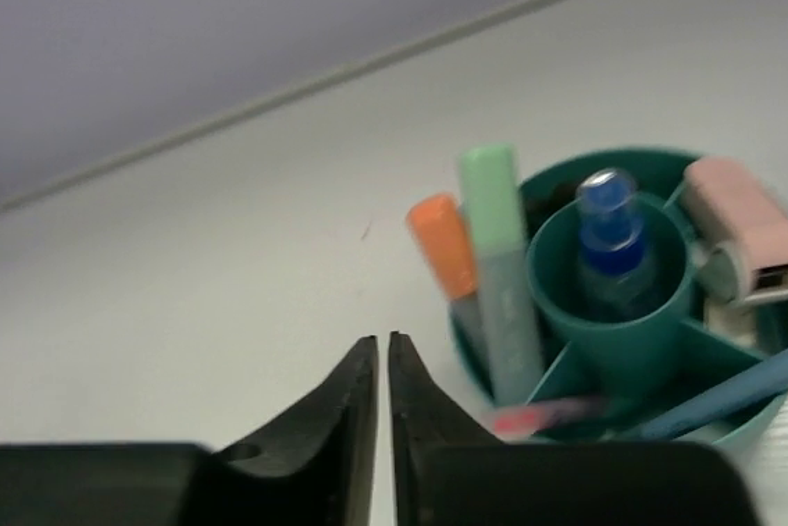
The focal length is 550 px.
Which half, top or bottom, does the teal organiser cup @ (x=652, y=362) occupy after the frame is given a three-quarter turn clockwise? -> top
Moving the teal organiser cup away from the photo's centre by pushing: which side is the pusher on, left or right? -> left
